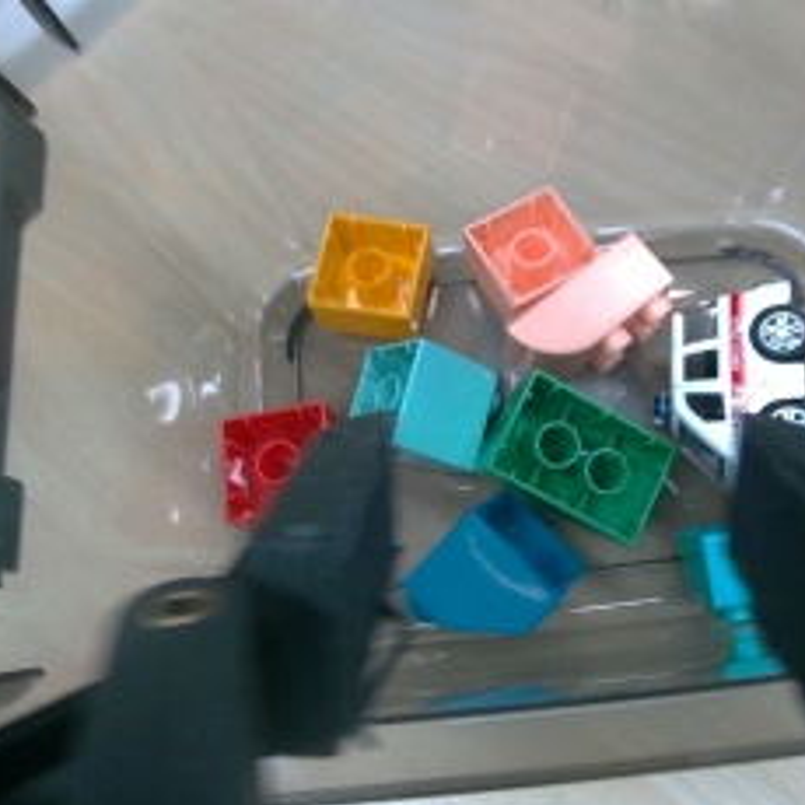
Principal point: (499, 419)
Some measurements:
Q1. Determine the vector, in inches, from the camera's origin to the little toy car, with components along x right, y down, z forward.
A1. (2.6, -0.9, 8.2)

